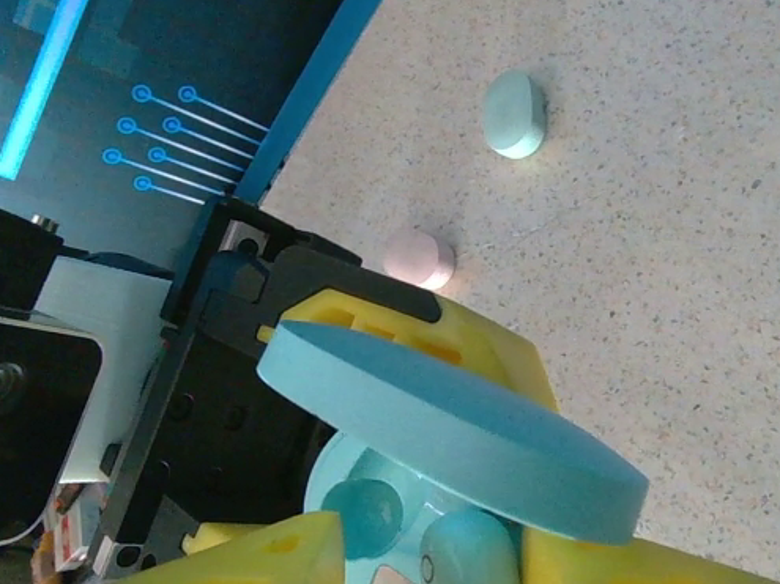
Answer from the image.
The gap between the jaw tips and the lid at [454, 425] is about 3.0 cm.
